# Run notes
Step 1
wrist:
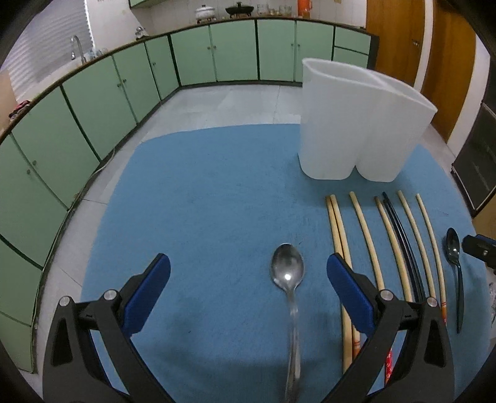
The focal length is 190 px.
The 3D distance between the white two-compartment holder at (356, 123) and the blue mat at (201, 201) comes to 175 mm.
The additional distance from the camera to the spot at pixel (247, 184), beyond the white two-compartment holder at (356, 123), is 75 mm.
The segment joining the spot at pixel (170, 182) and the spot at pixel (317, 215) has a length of 179 mm.
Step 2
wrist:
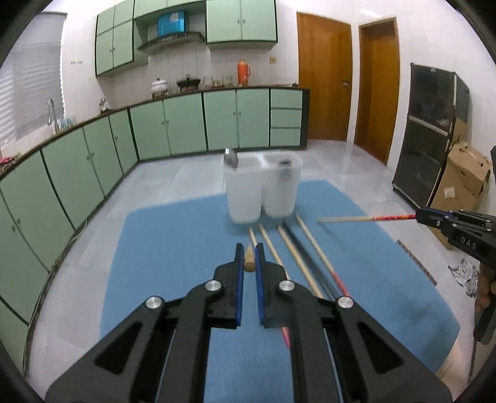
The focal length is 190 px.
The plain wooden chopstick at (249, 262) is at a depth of 112 mm.
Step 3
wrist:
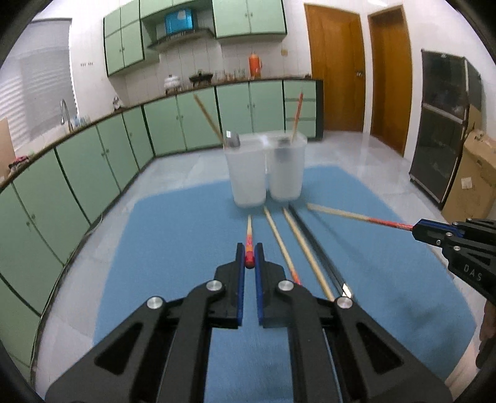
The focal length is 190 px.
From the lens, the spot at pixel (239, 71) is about 1794 mm away.
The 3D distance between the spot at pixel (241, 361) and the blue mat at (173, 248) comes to 221 mm.
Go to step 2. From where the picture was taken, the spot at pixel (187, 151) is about 2184 mm away.
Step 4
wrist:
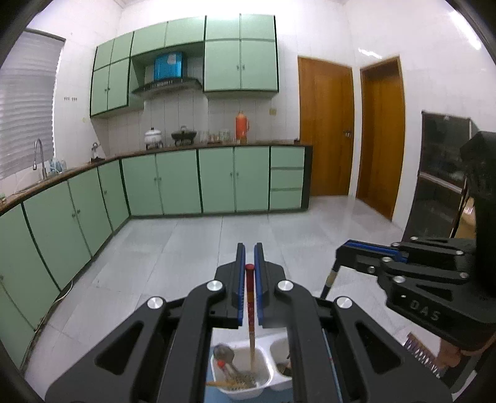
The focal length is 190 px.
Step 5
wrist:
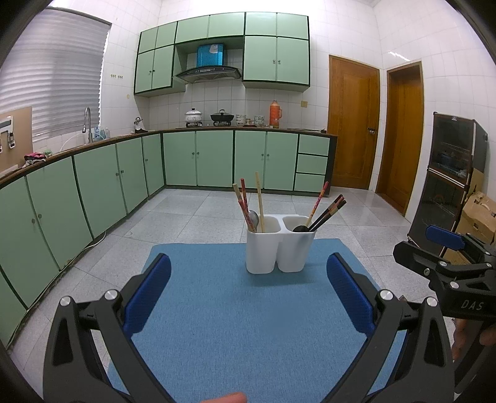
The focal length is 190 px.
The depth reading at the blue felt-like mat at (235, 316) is 320 mm.
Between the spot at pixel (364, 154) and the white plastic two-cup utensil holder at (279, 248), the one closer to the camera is the white plastic two-cup utensil holder at (279, 248).
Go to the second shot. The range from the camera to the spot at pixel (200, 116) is 1953 mm.
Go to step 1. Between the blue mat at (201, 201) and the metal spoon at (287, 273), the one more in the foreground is the metal spoon.
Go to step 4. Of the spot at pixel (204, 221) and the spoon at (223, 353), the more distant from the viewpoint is the spot at pixel (204, 221).
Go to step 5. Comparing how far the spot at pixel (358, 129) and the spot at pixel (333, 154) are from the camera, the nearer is the spot at pixel (333, 154).
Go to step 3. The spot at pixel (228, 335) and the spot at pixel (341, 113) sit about 3080 mm from each other.
